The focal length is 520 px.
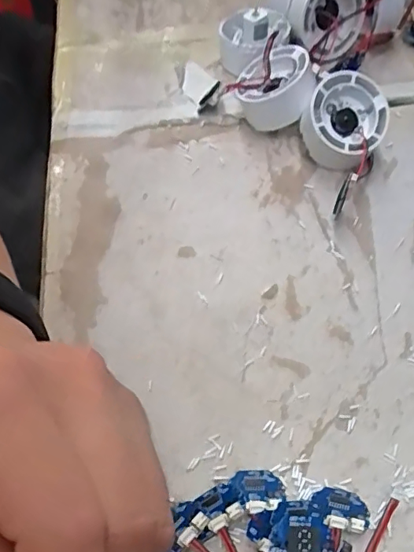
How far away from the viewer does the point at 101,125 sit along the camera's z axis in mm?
432

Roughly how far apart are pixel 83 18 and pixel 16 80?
298 millimetres

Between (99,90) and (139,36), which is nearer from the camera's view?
(99,90)

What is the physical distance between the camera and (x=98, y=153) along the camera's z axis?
1.350ft

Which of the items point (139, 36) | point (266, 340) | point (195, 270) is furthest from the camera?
point (139, 36)

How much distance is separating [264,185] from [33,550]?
0.320 m

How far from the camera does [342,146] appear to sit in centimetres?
37.3

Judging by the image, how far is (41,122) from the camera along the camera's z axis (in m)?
0.766

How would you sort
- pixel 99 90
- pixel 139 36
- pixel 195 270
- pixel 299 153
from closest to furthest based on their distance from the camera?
pixel 195 270
pixel 299 153
pixel 99 90
pixel 139 36

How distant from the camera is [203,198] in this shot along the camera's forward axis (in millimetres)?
374

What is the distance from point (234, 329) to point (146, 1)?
378mm

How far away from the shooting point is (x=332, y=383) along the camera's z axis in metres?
0.274

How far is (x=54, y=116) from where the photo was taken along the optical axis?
0.440m

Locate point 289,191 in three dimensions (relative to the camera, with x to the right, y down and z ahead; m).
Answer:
(0.058, -0.051, 0.379)

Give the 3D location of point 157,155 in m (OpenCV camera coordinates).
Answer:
(-0.034, -0.078, 0.412)

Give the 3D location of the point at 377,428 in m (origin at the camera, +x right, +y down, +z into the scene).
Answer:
(0.091, 0.081, 0.256)

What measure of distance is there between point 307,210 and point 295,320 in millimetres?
93

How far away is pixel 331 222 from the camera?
35.7 centimetres

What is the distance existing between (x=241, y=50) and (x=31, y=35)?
0.515 meters

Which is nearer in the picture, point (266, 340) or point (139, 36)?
point (266, 340)

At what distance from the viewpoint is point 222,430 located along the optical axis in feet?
0.834

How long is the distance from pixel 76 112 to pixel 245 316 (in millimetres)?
232
